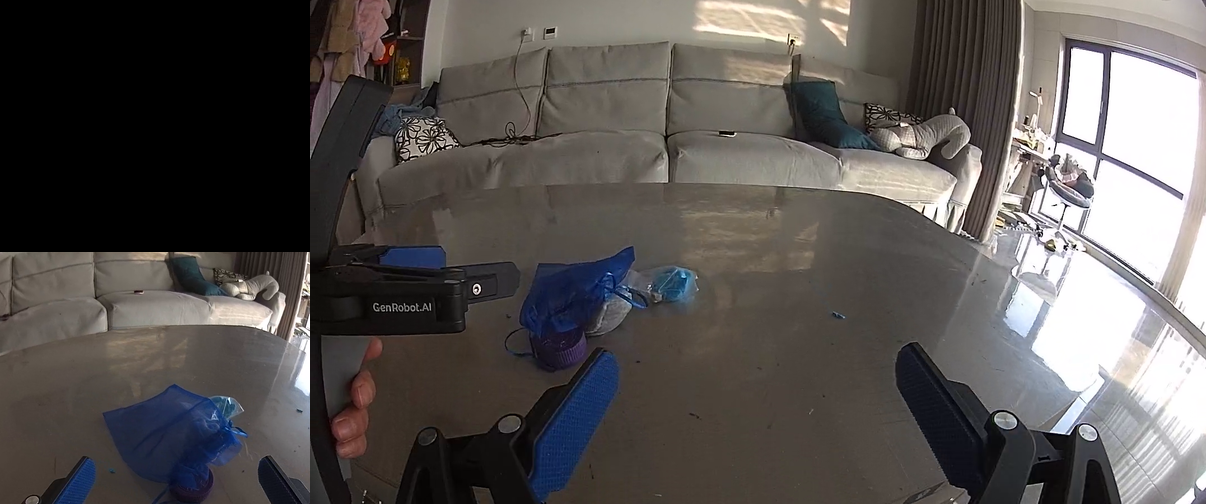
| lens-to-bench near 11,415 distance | 273 millimeters. |
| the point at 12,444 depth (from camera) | 221 millimeters. |
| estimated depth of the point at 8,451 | 210 millimeters. |
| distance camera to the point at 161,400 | 302 millimeters. |
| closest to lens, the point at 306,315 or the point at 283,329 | The point at 283,329. |
